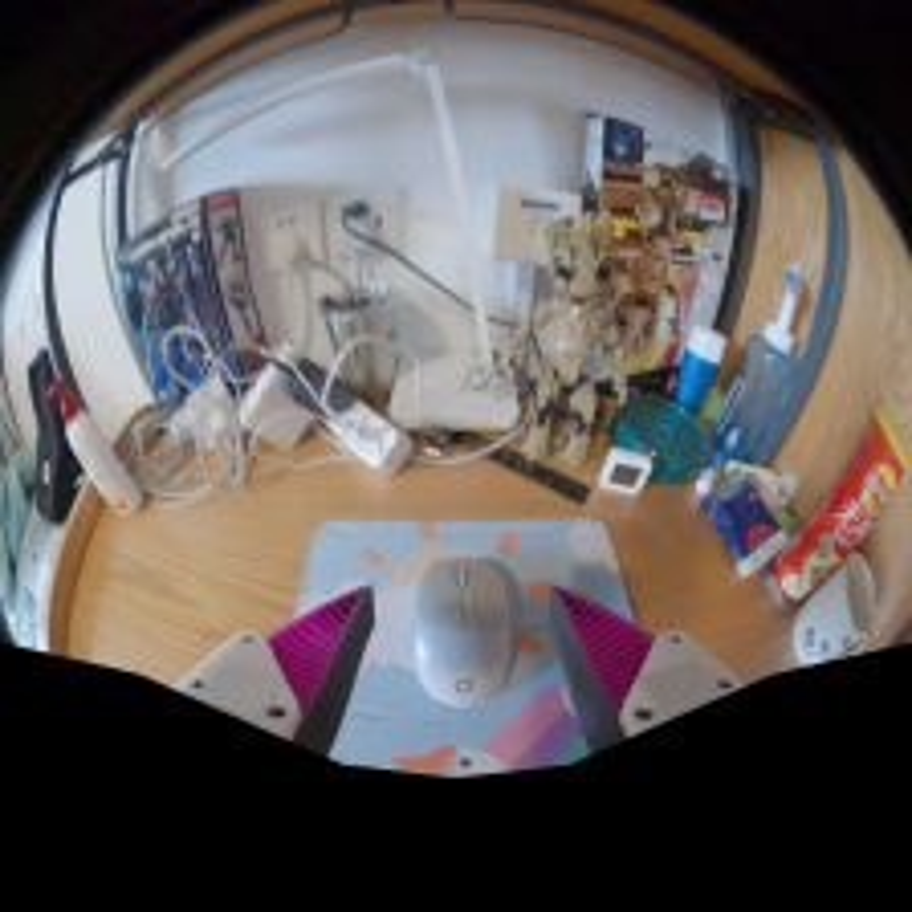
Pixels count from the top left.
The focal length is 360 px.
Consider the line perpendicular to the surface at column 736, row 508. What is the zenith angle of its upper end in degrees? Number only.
8
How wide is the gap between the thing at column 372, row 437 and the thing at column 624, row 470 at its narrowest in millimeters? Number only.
182
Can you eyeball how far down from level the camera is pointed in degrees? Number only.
45
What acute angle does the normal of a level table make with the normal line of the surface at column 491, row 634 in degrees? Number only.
27
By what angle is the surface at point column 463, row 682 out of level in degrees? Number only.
47
